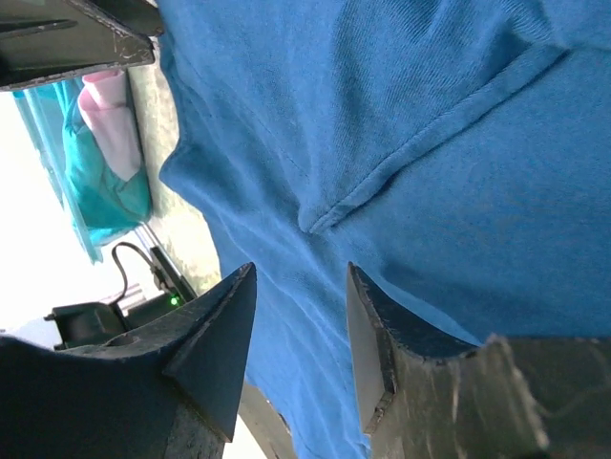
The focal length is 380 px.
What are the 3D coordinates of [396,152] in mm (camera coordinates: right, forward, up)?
(28, 127, 25)

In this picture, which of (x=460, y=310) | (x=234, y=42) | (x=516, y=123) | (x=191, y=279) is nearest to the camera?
(x=516, y=123)

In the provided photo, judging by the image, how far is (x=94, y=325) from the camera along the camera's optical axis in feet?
1.31

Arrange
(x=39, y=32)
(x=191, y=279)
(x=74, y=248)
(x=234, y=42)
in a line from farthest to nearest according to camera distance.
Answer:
(x=74, y=248) > (x=191, y=279) > (x=39, y=32) > (x=234, y=42)

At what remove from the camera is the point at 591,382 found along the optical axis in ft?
0.10

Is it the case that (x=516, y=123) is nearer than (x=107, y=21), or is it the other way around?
(x=516, y=123)

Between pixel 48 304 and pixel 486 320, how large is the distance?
80.0 cm

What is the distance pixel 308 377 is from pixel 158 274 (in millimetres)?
330

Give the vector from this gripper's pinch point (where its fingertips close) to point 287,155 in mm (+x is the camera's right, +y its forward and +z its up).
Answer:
(-6, 21, 51)

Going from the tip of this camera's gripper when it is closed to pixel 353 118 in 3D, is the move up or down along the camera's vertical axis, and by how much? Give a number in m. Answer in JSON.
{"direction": "up", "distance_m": 0.056}

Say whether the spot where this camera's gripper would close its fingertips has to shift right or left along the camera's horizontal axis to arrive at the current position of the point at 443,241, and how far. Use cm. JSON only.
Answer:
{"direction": "right", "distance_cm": 4.9}

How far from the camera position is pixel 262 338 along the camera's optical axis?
1.013ft

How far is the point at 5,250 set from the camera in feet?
1.92

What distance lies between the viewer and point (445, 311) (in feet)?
0.45

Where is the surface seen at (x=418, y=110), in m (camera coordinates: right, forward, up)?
(0.033, 0.116, 0.036)

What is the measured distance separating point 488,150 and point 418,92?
2.7 cm

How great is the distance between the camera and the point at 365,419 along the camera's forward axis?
0.10 metres

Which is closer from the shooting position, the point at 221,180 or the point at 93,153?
the point at 221,180

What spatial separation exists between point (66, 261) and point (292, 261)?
24.87 inches

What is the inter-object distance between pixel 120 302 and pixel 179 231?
0.17 metres

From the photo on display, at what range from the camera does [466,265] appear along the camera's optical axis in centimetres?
12.3

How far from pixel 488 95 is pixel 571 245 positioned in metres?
0.04

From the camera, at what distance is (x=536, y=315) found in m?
0.11

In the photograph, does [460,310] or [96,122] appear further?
[96,122]

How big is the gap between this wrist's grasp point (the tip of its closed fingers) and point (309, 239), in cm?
3.9

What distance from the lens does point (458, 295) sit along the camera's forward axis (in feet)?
0.43

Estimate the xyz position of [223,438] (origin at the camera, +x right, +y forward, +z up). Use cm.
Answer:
(-2.4, 10.1, -5.7)
